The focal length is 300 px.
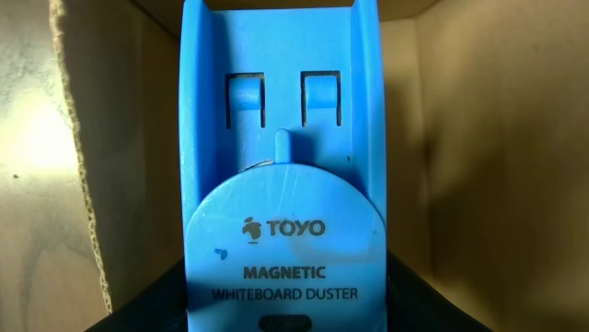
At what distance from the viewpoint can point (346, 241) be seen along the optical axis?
7.2 cm

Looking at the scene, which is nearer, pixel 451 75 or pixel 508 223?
pixel 508 223

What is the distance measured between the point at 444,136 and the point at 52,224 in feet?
0.737

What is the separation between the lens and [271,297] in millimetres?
73

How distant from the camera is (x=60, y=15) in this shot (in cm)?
6.8

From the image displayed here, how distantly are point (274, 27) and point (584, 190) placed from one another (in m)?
0.102

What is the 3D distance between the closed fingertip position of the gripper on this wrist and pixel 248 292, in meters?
0.025

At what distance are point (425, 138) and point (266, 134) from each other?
125 millimetres

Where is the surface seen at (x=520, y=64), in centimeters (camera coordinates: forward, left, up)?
(10.3, -8.0, 3.5)

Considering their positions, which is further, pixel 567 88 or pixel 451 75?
pixel 451 75

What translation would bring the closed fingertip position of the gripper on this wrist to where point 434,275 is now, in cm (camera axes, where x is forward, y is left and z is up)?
(9.2, -9.0, -3.5)

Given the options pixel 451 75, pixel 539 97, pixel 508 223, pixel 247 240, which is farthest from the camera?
pixel 451 75

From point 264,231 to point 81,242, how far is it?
15.8 cm

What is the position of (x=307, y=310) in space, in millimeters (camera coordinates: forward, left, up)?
(73, -4, -36)

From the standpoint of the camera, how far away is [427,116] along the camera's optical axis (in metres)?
0.172

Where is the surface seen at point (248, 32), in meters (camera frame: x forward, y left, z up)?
(0.084, 0.012, 0.037)

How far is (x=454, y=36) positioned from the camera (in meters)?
0.138

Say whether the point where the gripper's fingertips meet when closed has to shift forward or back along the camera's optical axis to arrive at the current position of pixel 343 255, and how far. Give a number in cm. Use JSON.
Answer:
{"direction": "back", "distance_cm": 2.3}

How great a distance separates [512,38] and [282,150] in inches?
3.76

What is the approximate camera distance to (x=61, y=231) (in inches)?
6.77

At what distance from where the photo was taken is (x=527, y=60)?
10.0 cm

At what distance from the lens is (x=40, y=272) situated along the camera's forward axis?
175 millimetres

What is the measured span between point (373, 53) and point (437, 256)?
15.1cm

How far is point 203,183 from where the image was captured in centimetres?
7.7

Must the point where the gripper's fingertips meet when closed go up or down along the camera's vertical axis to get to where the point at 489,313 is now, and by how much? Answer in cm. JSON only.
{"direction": "down", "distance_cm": 3.5}

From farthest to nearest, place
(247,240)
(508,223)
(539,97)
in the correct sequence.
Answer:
(508,223) → (539,97) → (247,240)

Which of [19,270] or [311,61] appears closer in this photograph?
[311,61]
